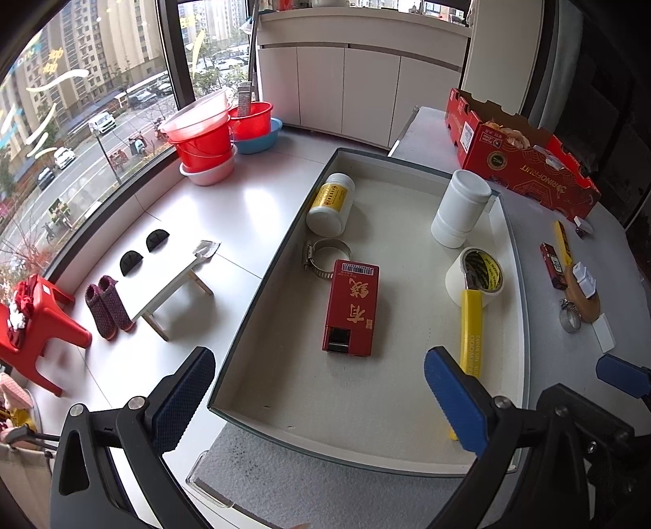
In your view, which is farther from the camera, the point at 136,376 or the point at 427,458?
the point at 136,376

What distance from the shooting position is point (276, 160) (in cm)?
124.9

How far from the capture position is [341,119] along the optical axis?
1197mm

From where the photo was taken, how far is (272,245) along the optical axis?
928mm

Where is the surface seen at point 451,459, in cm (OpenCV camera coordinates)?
(9.4, 13.0, 12.5)

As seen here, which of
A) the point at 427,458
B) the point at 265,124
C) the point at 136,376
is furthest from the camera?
the point at 265,124

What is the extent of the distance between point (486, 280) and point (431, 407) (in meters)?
0.12

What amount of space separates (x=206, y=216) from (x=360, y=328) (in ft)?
3.47

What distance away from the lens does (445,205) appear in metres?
0.20

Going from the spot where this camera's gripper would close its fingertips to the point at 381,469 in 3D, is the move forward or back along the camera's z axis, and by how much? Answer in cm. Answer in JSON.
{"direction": "back", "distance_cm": 2.8}

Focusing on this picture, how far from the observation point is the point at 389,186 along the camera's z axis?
0.27 meters

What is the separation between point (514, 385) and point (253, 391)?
195 mm

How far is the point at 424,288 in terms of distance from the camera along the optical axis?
19.8 centimetres

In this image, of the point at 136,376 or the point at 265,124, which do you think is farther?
the point at 265,124

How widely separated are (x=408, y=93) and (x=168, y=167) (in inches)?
50.82

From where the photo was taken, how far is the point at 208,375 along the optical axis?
3.87 inches

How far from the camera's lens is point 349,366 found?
0.542 feet

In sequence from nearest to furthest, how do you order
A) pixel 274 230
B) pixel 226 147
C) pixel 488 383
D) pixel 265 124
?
1. pixel 488 383
2. pixel 274 230
3. pixel 226 147
4. pixel 265 124

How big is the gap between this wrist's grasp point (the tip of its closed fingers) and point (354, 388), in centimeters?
5.4

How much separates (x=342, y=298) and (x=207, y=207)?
1.09 m

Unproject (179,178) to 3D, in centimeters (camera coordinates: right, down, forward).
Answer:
(-80.4, -56.8, 119.1)

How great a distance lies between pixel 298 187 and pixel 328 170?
92.8 cm

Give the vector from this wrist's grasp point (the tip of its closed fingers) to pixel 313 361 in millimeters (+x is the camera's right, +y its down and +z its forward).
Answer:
(-4, 23, 37)

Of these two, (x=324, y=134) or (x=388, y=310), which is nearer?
(x=388, y=310)

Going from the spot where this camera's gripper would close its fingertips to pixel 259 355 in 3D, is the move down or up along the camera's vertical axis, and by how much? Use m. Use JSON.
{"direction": "down", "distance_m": 0.020}

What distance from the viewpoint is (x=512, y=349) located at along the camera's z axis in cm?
15.3

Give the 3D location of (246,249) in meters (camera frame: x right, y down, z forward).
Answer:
(-0.277, -0.107, 0.917)
